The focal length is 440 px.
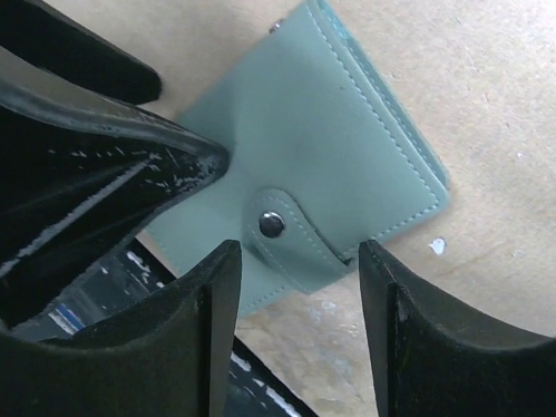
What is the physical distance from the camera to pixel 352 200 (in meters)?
0.139

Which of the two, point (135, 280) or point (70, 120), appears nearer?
point (70, 120)

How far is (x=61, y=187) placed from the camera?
0.107m

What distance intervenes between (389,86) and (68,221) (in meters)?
0.102

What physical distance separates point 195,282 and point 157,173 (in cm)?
3.9

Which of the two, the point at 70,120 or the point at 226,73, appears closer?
the point at 70,120

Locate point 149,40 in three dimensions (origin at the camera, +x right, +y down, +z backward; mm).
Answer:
(-49, -65, -170)

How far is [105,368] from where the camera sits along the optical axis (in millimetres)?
51

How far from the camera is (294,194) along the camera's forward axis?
0.145 metres

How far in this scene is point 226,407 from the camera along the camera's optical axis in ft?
0.699

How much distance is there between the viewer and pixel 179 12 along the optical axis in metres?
0.161

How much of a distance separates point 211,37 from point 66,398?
138 millimetres

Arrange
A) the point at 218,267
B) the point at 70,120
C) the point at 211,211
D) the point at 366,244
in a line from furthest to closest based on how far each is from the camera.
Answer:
1. the point at 211,211
2. the point at 366,244
3. the point at 218,267
4. the point at 70,120

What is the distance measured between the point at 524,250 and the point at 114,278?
0.178 metres

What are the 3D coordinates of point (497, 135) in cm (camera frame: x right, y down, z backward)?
(6.8, -2.3, -13.2)

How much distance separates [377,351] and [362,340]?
6.1cm

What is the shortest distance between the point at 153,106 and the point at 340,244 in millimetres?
95

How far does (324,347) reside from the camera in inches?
7.23

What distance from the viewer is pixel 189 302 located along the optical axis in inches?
3.62

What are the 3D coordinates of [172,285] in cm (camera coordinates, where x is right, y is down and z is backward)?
(-2.5, 1.8, -10.4)

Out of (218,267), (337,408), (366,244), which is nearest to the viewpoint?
(218,267)

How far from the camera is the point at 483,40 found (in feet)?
0.411

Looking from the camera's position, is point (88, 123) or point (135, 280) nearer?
point (88, 123)
